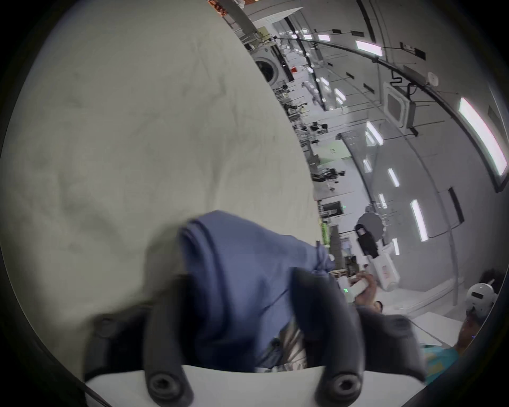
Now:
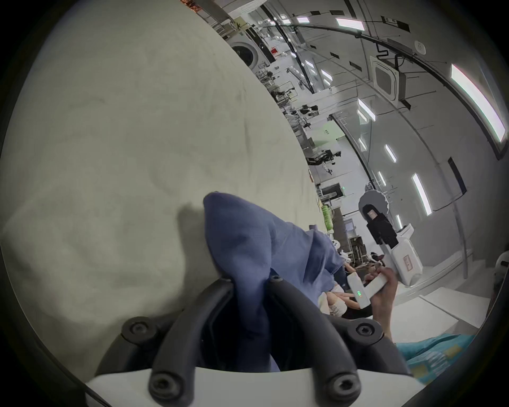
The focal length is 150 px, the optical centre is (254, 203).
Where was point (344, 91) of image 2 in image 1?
[355, 112]
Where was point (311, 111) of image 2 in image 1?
[320, 129]
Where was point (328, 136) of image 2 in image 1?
[334, 155]
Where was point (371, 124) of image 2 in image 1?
[378, 147]
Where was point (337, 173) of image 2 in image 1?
[339, 192]
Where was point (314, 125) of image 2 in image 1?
[322, 143]
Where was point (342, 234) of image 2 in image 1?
[338, 251]
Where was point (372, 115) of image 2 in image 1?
[379, 139]
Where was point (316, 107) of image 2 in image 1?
[325, 125]
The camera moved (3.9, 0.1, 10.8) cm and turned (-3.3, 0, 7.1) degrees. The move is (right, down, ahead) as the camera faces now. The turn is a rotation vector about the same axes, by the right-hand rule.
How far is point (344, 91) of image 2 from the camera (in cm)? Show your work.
Match in image 1: (355, 112)
Lens distortion: too large to triangulate
Depth by eye: about 489.2 cm
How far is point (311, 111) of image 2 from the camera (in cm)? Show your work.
Match in image 1: (320, 129)
Lens distortion: too large to triangulate
Depth by eye: about 421.8 cm
